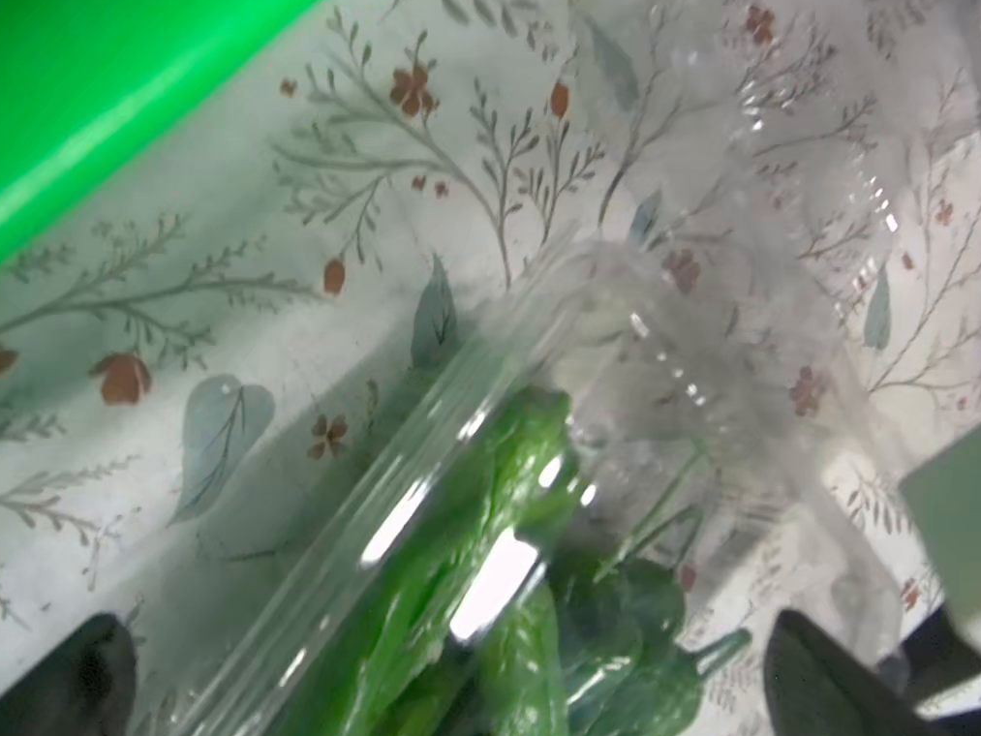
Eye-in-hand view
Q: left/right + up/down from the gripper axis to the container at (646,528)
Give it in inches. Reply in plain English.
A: The gripper should go 2.6 in right and 2.9 in down.
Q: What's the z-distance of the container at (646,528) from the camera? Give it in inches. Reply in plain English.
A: 8.1 in, roughly.
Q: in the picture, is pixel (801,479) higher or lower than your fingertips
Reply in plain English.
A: Pixel (801,479) is higher in the picture.
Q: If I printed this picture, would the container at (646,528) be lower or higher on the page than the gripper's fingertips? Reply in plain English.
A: In the picture, the container at (646,528) appears higher than the gripper's fingertips.
